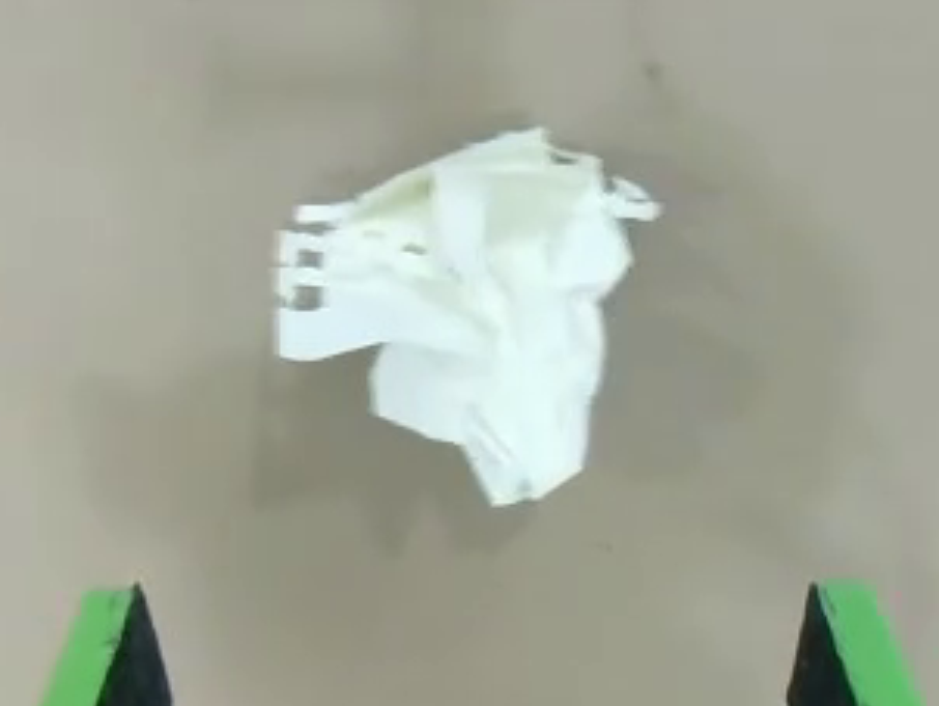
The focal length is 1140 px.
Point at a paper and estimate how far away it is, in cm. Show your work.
Location: (471, 269)
Opposite edges: (383, 419), (567, 153)
Size in the image = √((567 − 383)² + (419 − 153)²) = 323 px
Real size ≈ 5.8 cm
Distance = focal length × real size / size in the image = 1140 × 5.8 / 323 = 20.5 cm
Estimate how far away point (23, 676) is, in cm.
23.2
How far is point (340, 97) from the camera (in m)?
0.207
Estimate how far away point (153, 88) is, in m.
0.203
